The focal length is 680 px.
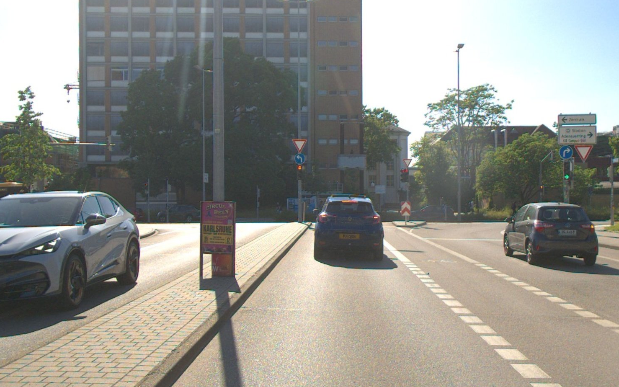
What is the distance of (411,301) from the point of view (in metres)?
10.3

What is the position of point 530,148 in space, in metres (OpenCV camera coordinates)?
(22.40, -4.31, 67.51)

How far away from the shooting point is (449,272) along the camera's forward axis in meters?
14.6

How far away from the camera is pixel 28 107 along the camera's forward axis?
1156 inches

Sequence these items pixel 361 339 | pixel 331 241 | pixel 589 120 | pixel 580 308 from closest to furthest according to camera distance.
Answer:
pixel 361 339
pixel 580 308
pixel 331 241
pixel 589 120

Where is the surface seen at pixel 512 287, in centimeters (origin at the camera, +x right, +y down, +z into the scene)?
(370, 163, 1211)

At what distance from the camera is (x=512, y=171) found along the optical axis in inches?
2611

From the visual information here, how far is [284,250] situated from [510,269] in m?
5.88

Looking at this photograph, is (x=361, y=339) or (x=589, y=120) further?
(x=589, y=120)

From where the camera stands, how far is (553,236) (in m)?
16.1

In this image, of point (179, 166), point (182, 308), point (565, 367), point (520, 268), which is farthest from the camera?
point (179, 166)

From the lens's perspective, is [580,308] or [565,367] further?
[580,308]

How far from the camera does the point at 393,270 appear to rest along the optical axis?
14.7 metres

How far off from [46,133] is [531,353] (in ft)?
88.6

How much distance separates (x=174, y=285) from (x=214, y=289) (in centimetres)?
77

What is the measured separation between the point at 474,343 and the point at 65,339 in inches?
167

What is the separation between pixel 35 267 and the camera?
9174mm

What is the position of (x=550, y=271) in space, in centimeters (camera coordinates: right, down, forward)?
(543, 167, 1495)

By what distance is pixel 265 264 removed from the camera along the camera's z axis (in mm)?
14300

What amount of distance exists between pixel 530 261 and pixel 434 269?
3566mm

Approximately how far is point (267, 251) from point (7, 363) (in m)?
12.0

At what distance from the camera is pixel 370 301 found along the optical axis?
10204mm
